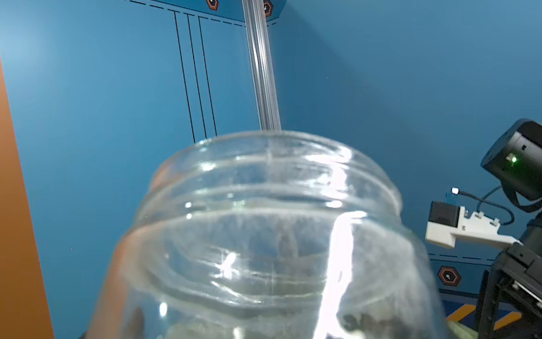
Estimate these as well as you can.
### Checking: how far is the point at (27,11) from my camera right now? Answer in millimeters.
434 millimeters

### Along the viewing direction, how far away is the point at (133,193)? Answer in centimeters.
57.2 centimeters

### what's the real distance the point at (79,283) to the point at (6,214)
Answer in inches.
5.6 inches

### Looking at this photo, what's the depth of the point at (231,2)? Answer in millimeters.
806 millimeters

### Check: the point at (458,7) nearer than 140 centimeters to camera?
yes

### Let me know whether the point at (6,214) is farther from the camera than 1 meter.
no

